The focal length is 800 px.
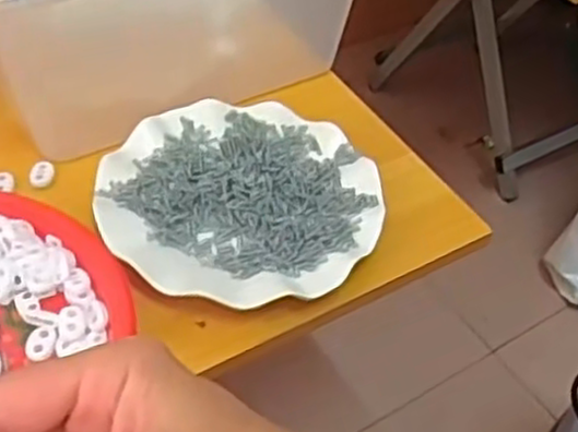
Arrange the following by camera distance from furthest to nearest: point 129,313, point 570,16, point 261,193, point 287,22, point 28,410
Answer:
point 570,16, point 287,22, point 261,193, point 129,313, point 28,410

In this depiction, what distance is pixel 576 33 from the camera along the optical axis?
1.203 meters

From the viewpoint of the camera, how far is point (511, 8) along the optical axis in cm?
114.9

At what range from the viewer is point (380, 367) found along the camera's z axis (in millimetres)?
1086

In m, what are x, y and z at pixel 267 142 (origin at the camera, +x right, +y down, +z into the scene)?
(-0.015, -0.052, 0.573)

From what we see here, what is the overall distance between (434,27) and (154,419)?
3.415 ft

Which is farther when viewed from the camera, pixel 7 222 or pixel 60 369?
pixel 7 222

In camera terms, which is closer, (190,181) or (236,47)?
(190,181)

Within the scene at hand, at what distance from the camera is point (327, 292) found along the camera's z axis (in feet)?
1.578

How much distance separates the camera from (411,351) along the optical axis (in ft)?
3.540

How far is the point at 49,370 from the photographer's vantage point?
0.253 meters

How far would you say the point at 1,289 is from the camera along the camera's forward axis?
48.2 cm

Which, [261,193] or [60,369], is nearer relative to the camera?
[60,369]

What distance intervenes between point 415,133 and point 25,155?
2.923ft

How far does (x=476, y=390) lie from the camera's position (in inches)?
38.74

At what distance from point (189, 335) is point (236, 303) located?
0.038 m

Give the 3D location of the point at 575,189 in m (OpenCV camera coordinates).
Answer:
(0.468, -0.044, 1.270)

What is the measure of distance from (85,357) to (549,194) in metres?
1.102

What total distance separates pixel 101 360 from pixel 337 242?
26.9 centimetres

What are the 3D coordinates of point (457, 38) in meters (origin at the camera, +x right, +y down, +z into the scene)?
(0.248, -0.260, 1.166)

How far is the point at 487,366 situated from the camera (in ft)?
3.361

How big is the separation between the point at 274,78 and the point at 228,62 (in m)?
0.040

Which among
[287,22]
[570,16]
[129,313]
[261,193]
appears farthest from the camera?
[570,16]
